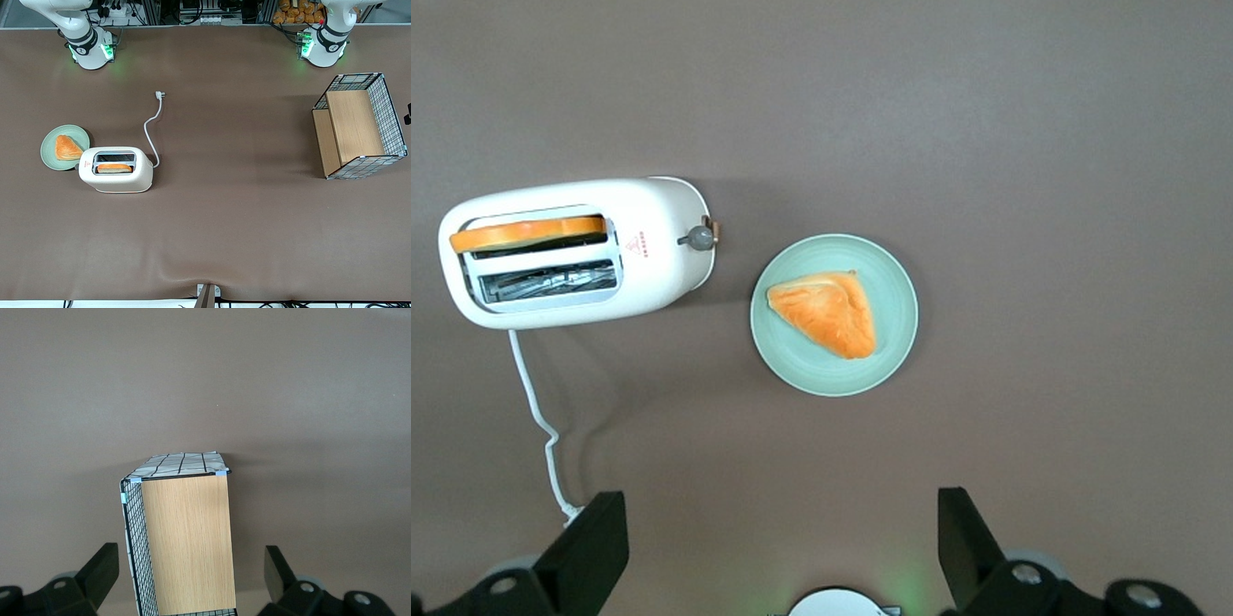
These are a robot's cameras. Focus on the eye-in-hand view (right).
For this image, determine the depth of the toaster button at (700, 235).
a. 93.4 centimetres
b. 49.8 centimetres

b. 49.8 centimetres

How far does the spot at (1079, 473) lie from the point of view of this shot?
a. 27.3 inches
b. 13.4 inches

a. 27.3 inches

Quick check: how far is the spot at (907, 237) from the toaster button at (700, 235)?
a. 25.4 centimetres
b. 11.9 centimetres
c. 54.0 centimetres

a. 25.4 centimetres

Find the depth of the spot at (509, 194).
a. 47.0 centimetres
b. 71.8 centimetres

a. 47.0 centimetres

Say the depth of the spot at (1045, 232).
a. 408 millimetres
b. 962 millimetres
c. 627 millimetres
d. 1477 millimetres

c. 627 millimetres

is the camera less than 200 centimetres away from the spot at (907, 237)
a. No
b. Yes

b. Yes

